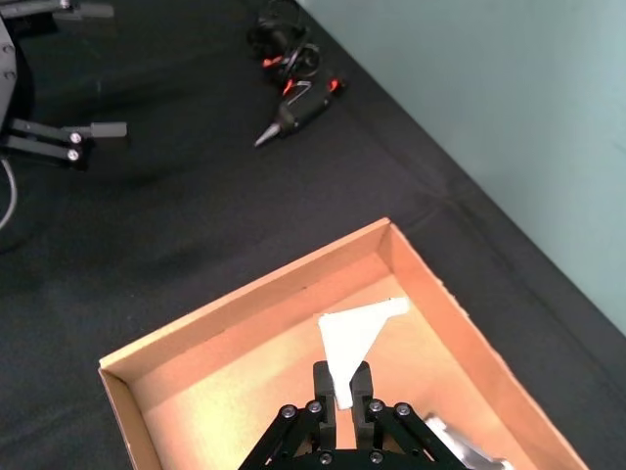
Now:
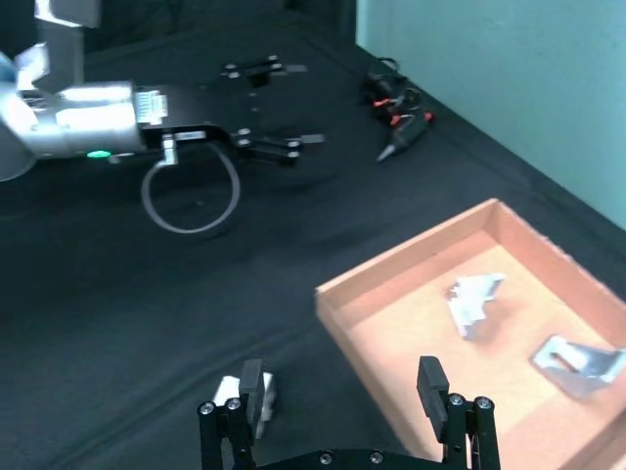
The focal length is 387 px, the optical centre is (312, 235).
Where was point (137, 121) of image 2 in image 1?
out of view
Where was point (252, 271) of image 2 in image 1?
[41, 309]
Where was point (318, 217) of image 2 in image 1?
[156, 226]
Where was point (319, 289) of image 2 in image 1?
[102, 362]
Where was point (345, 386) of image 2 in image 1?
out of view
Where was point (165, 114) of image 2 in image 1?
out of view
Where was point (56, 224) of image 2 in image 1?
out of view
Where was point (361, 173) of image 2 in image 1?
[231, 161]
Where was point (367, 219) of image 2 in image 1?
[225, 231]
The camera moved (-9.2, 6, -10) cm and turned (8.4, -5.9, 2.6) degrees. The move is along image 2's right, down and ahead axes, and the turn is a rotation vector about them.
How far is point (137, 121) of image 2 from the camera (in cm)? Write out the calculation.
Same point in image 1: out of view, so can't triangulate
Depth by eye ≈ 29.5 cm
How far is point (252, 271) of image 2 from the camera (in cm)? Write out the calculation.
Same point in image 1: (41, 309)
Lens distortion: small
With the camera's turn undone = (41, 309) rotated by (-8.4, 5.9, -2.6) degrees = (92, 374)
Parallax in x = 92 − 252 = -160 px
Pixels from centre = 92 − 312 = -220 px
Depth = (focal length × move right − pixels from centre × move ahead) ÷ parallax = (387 × (-9.2) − (-220) × (-10)) ÷ (-160) = (-3560.4 − 2200) ÷ (-160) = -5760.4 ÷ (-160) = 36.0 cm
